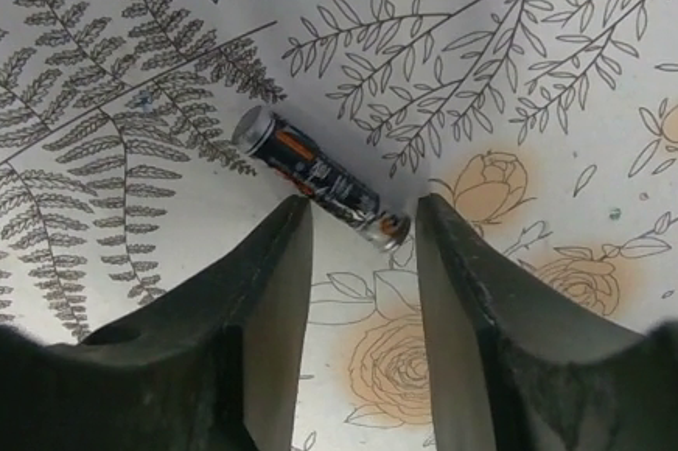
**Question:** Tell me which way, left or right, the TCP should go for the battery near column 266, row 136.
**Answer:** Left.

**Question:** Need depth of the battery from the camera. (Unit: cm)
**Answer:** Around 13.7 cm.

